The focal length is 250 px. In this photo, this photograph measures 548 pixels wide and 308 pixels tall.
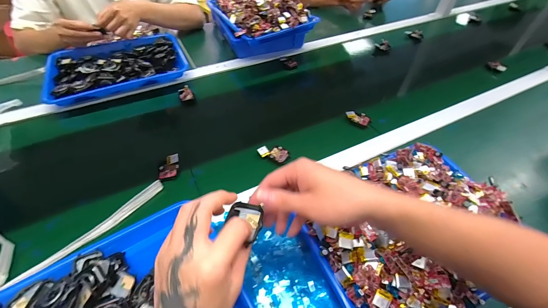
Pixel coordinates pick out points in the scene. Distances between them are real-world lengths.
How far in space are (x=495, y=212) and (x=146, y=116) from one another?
1017 mm

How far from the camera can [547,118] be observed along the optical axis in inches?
27.31

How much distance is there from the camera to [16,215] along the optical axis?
81.1cm

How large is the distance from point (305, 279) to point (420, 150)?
0.33 m

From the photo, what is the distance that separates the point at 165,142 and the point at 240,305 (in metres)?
0.83

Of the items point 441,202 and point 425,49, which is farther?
point 425,49

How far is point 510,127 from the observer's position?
729 mm

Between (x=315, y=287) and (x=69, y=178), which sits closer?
(x=315, y=287)

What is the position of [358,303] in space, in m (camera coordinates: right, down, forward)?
(0.116, 0.205, 0.348)

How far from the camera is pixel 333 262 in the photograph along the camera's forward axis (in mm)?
356

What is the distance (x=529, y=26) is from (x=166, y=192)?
231.5cm

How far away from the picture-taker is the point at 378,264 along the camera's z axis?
0.34m

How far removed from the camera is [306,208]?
0.845 ft

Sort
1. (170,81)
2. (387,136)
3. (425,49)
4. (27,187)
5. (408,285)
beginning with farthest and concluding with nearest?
(387,136)
(425,49)
(27,187)
(170,81)
(408,285)

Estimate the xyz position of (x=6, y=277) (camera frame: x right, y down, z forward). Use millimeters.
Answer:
(-375, 174, 356)

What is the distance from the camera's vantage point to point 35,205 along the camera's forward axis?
2.735ft

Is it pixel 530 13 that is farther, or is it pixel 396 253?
pixel 530 13

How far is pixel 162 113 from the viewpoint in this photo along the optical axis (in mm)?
984

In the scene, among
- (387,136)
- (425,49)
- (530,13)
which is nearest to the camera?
(425,49)

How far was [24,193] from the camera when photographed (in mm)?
793

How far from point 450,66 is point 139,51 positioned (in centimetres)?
134.3

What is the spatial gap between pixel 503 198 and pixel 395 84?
96.0 centimetres

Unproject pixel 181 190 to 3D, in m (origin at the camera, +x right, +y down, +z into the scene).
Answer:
(-0.170, 0.067, 0.467)
